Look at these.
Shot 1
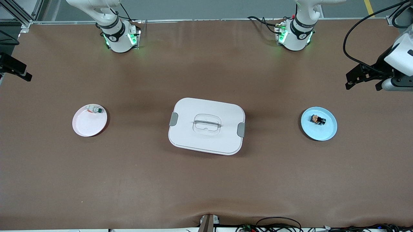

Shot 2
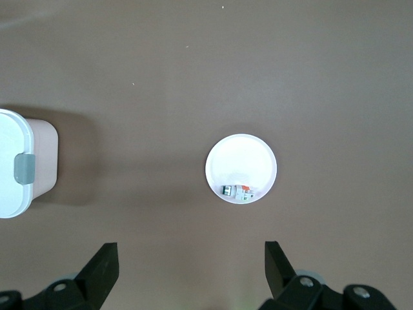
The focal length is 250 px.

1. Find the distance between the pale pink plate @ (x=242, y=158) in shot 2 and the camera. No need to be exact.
66 cm
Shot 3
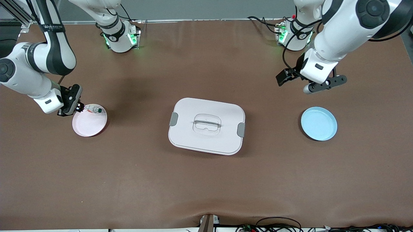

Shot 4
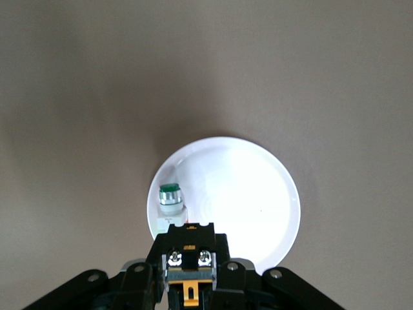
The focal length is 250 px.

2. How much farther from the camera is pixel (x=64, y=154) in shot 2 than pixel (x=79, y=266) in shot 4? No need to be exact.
33 cm
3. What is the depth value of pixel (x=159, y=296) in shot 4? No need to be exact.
13 cm
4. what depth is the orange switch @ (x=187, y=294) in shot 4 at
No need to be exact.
13 cm
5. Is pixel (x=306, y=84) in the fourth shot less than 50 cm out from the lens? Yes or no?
Yes
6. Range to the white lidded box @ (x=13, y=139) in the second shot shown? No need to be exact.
52 cm
